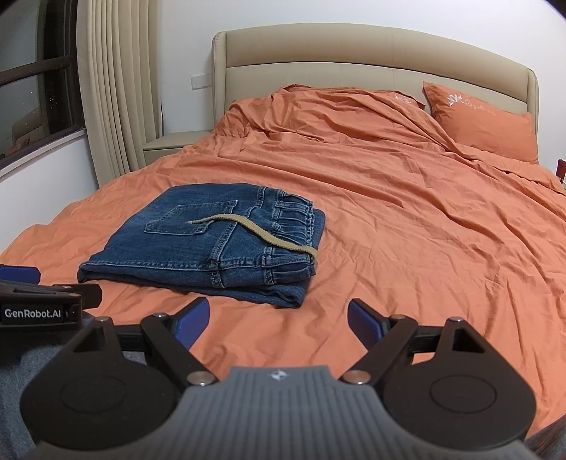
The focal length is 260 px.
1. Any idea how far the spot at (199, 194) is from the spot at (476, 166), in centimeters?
About 86.1 centimeters apart.
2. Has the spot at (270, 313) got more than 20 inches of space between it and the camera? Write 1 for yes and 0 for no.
0
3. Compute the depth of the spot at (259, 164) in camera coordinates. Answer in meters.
Approximately 0.593 meters.
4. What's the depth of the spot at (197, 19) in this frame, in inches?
45.1 inches, roughly.
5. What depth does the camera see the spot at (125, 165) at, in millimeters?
1249 millimeters from the camera.
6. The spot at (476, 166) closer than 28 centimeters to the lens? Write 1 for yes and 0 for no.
0
